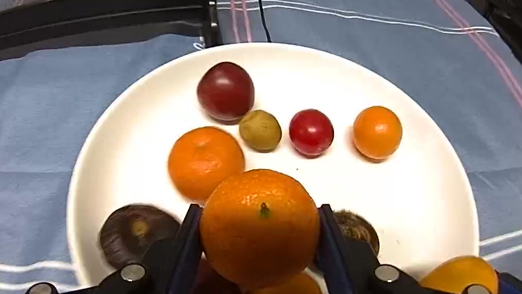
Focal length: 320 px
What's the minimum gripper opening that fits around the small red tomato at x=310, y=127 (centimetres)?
3.1 cm.

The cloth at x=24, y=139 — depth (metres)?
0.211 m.

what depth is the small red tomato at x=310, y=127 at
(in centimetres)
20.9 cm.

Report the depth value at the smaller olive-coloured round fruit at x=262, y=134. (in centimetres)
20.8 cm.

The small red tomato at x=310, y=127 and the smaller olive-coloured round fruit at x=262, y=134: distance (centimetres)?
3.2 cm.

